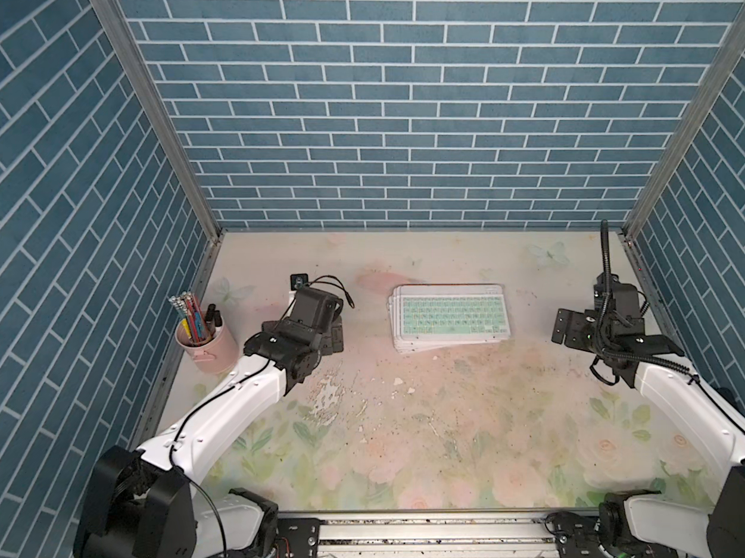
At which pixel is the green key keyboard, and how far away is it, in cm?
(427, 313), 102.3 cm
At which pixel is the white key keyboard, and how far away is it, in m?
(402, 347), 0.986 m
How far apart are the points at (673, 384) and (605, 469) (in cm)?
38.0
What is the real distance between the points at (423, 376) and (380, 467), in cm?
20.8
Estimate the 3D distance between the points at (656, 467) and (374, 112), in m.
0.931
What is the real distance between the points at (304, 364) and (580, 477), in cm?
58.0
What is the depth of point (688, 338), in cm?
104.0
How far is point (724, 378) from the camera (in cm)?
92.1
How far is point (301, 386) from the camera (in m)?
0.938
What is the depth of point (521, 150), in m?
1.075
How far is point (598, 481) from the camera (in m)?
0.825
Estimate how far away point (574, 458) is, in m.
0.846
